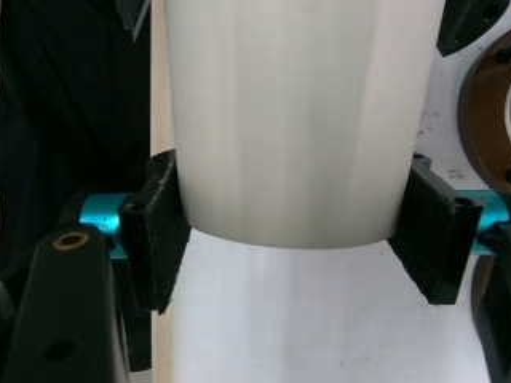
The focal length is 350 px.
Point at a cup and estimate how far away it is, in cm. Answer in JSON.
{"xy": [289, 120], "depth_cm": 5.7}
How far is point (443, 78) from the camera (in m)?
0.198
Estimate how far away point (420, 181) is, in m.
0.072
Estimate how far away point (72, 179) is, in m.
0.319
